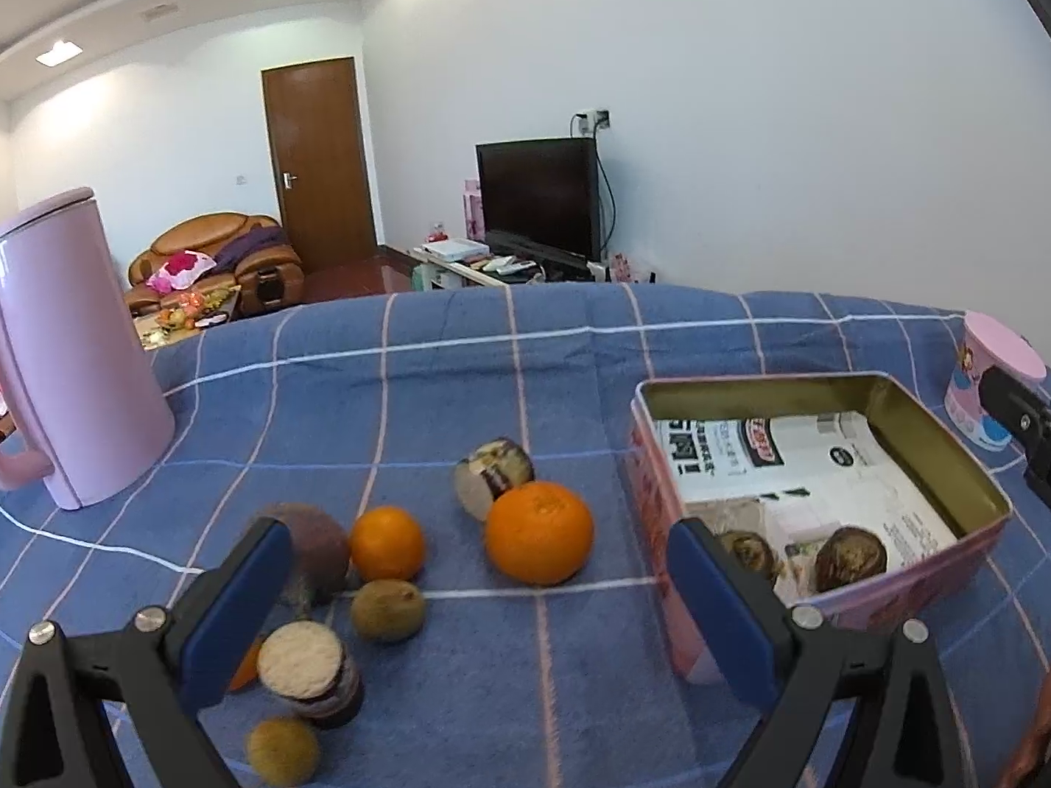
- If some code reports x(the orange at (537,539)) < x(the pink electric kettle at (91,412)) for this photo, which way across the image, left or right, does its x-axis run?
= left
- Which would a vertical shutter slit moving right-to-left across the frame expose last, the pink electric kettle at (91,412) or the dark flat-screen television at (537,183)?
= the pink electric kettle
